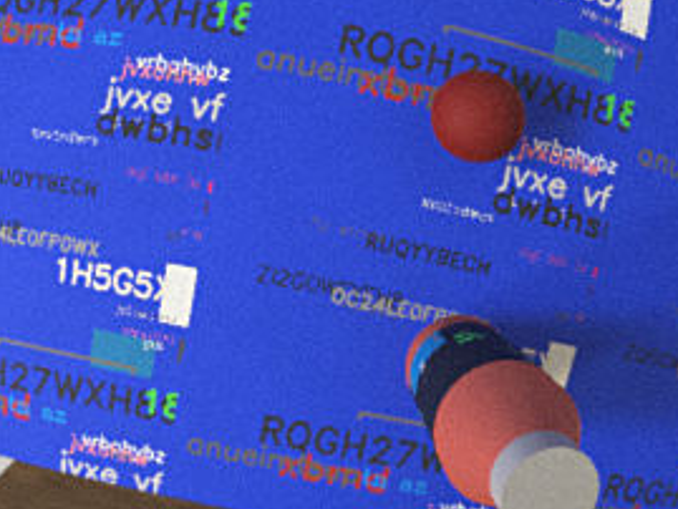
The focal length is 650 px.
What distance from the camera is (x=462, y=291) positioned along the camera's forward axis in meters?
0.294

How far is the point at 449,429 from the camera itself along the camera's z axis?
20.2 centimetres

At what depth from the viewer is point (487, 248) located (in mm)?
292

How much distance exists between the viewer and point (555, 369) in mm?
299

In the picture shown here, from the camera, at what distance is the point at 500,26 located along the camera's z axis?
0.281 m

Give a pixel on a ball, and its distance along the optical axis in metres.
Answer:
[477, 117], 0.247 metres

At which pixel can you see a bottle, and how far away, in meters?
[502,427], 0.186 meters
